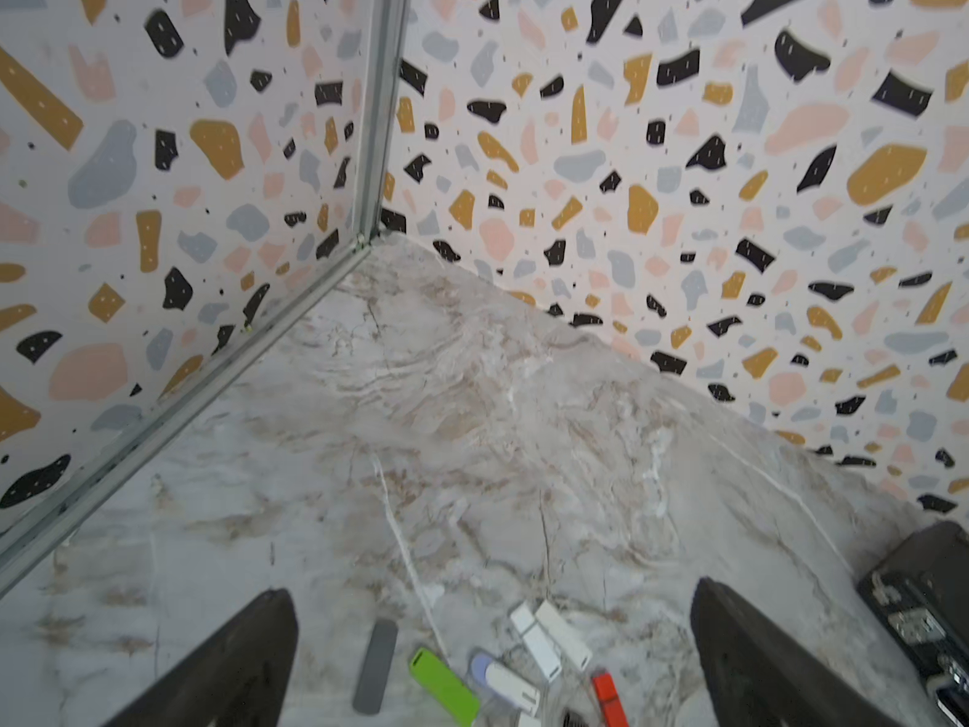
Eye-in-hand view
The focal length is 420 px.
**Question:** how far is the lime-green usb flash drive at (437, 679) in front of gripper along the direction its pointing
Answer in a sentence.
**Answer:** To be level with the lime-green usb flash drive at (437, 679), the gripper must still advance 0.113 metres.

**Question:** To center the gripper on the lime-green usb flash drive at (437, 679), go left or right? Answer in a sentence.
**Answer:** The lime-green usb flash drive at (437, 679) lies to the gripper's left.

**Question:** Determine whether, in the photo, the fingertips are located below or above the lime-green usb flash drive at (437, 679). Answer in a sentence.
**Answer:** In the photo, the fingertips are above the lime-green usb flash drive at (437, 679).

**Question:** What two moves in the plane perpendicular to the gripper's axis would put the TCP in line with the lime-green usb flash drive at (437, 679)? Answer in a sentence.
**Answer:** The in-plane displacement from the gripper axis to the lime-green usb flash drive at (437, 679) amounts to 0.042 metres left and 0.236 metres down.

